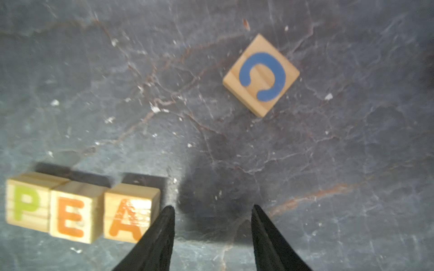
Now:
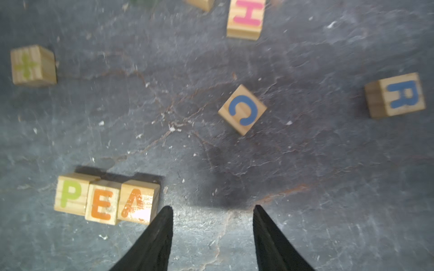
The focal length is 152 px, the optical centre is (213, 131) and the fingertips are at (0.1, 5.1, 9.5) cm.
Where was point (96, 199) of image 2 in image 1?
[62, 211]
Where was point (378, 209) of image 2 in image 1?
out of view
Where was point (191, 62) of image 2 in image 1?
[179, 3]
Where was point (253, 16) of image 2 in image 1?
out of view
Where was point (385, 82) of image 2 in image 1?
out of view
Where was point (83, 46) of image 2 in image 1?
out of view
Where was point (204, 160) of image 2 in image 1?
[204, 153]
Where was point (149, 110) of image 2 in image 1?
[120, 81]
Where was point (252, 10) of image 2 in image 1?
out of view
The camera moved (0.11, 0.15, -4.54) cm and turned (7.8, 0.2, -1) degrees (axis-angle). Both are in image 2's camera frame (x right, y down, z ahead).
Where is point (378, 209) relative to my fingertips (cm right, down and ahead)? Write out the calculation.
Same point in image 1: out of view, so can't triangulate
Depth by eye: about 13.6 cm
Right of the camera: about 14.8 cm
Down from the camera: about 6.6 cm
Offset = (right, down, depth) - fingertips = (14.8, 6.6, 13.6) - (0.1, 5.1, 9.5) = (14.7, 1.5, 4.1) cm
If I closed now, would that point be between the fingertips? no
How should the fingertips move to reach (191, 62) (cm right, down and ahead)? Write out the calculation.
Same point in image 1: (179, 3)
Lens distortion: small
Without the rotation = (179, 3) rotated by (-7.8, -0.2, 1) degrees = (184, 34)
Shift in y = 34 - 62 = -28 px
Pixels from centre = 34 - 131 = -97 px
Depth = (focal length * move down - pixels from centre * move ahead) / shift = (152 * 0.15 - (-97) * (-4.54)) / (-28) = (22.8 - 440.38) / (-28) = -417.58 / (-28) = 14.9 cm
Right of the camera: about -2.2 cm
Down from the camera: about -6.3 cm
Offset = (right, down, depth) - fingertips = (-2.2, -6.3, 14.9) - (0.1, 5.1, 9.5) = (-2.3, -11.4, 5.4) cm
If I closed now, would that point be between the fingertips? no
